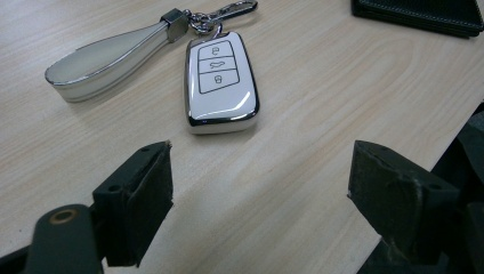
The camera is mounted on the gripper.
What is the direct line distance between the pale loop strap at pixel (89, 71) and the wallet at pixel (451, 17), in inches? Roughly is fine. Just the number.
10
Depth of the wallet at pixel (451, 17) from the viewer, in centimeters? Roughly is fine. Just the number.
19
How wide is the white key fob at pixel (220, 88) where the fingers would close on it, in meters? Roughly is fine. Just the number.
0.04
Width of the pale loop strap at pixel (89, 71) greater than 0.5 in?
Yes
